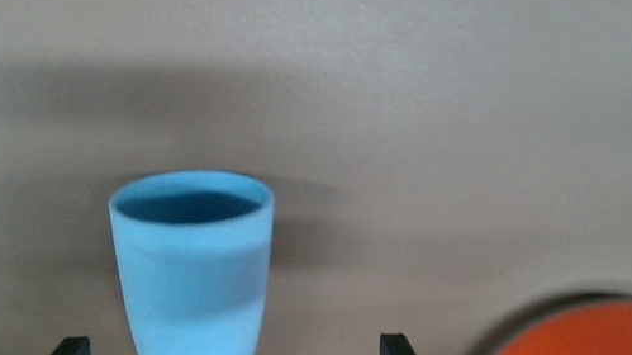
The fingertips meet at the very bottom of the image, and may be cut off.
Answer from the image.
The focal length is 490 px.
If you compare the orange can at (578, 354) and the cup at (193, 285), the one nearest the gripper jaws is the cup.
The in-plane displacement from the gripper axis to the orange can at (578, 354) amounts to 6.6 inches right and 1.8 inches down.
